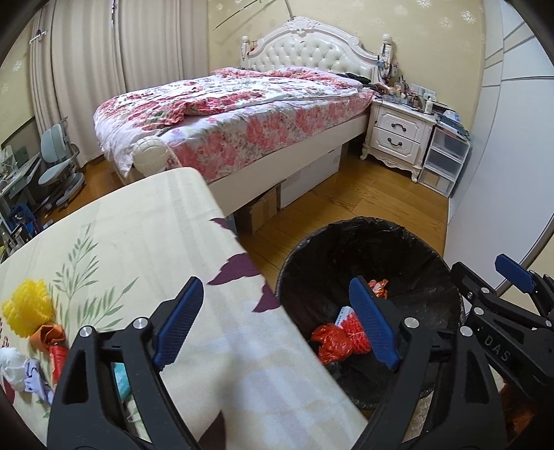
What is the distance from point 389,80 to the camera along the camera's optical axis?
140.3 cm

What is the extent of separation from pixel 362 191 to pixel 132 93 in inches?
81.85

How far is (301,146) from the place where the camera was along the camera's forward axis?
0.958 m

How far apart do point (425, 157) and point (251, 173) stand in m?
1.412

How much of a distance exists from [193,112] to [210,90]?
1.685ft

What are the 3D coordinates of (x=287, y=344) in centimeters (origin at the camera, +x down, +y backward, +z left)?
(8.6, -13.4, -0.7)

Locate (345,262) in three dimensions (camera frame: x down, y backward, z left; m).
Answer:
(0.063, -0.337, -0.112)

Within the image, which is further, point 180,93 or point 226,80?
point 226,80

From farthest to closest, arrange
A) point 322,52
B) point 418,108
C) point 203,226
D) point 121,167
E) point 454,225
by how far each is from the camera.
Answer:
1. point 322,52
2. point 418,108
3. point 454,225
4. point 121,167
5. point 203,226

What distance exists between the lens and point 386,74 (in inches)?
53.50

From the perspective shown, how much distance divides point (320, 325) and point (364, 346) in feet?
0.260

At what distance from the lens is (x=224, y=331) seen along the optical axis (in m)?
0.137

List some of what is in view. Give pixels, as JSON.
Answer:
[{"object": "yellow net ball", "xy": [26, 311]}, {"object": "orange scrap", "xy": [48, 334]}]

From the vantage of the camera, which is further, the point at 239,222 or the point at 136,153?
the point at 239,222

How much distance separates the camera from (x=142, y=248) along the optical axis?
187 mm

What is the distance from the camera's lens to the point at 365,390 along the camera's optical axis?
0.552 feet

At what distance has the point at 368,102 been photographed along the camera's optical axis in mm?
1291

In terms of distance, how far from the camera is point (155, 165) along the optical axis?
436 mm
